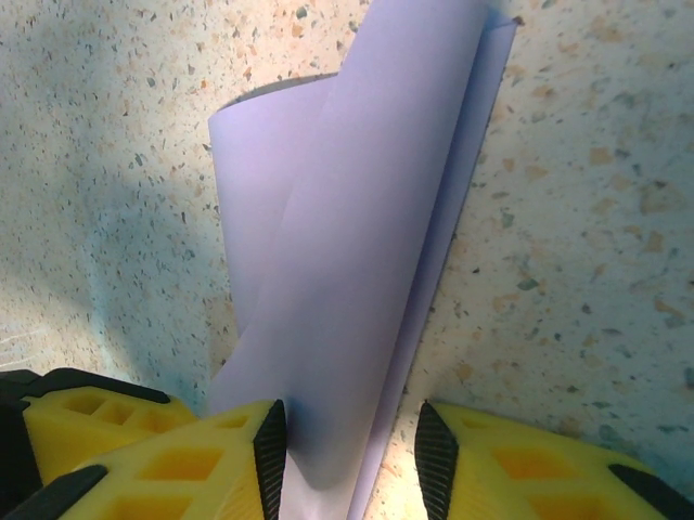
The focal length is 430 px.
Is it the case that the spot at 84,429 is closer to the camera than the spot at 380,210? Reply YES or NO.
Answer: NO
Distance of the spot at 84,429 relative to the spot at 380,210 in cm?
Answer: Estimated: 10.3 centimetres.
Work out how far the spot at 497,455 is from the spot at 631,443. Give it in cm.
Answer: ~2.2 centimetres
